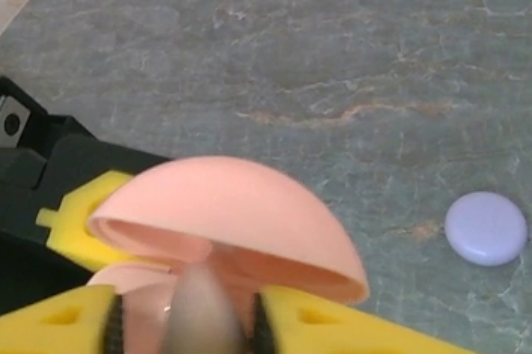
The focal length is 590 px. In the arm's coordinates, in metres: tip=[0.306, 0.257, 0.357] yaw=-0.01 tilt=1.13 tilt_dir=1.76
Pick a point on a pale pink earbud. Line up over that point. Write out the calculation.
Pale pink earbud: pixel (198, 324)
Spot straight below the gripper: (190, 313)
Error right in the image ≈ 0.002 m
Error up in the image ≈ -0.002 m
Image right, in the arm's axes = (cos(yaw), sin(yaw)) = (cos(-0.01), sin(-0.01)) = (1.000, -0.010)
Image up, in the arm's axes = (-sin(yaw), cos(yaw)) = (0.010, 1.000)
Move = error right · image right + error up · image up = 0.002 · (1.000, -0.010) + (-0.002) · (0.010, 1.000) = (0.002, -0.002) m
New position = tip + move = (0.306, 0.257) + (0.002, -0.002) = (0.308, 0.255) m
Distance to move = √(0.002² + (-0.002)²) = 0.003 m
Already lined up (within 0.02 m)? 0.003 < 0.02, so yes
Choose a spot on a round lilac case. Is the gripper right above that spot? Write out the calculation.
Round lilac case: pixel (487, 226)
Spot straight below the gripper: (190, 313)
Error right in the image ≈ 0.078 m
Error up in the image ≈ 0.131 m
Image right, in the arm's axes = (cos(yaw), sin(yaw)) = (cos(-0.01), sin(-0.01)) = (1.000, -0.010)
Image up, in the arm's axes = (-sin(yaw), cos(yaw)) = (0.010, 1.000)
Move = error right · image right + error up · image up = 0.078 · (1.000, -0.010) + 0.131 · (0.010, 1.000) = (0.079, 0.130) m
New position = tip + move = (0.306, 0.257) + (0.079, 0.130) = (0.385, 0.387) m
Distance to move = √(0.079² + 0.130²) = 0.152 m
Lined up (within 0.02 m)? 0.152 ≥ 0.02, so no
